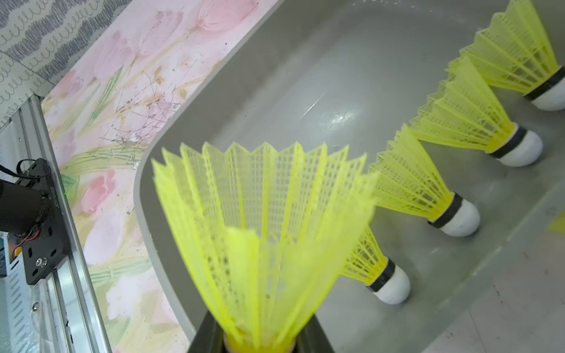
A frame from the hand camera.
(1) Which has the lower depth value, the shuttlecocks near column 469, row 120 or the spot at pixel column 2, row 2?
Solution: shuttlecocks near column 469, row 120
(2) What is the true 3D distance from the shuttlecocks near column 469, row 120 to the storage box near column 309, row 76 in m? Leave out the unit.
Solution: 0.158
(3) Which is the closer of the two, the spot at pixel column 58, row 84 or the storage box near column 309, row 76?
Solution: storage box near column 309, row 76
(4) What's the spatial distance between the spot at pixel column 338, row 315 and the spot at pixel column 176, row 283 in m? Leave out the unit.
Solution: 0.130
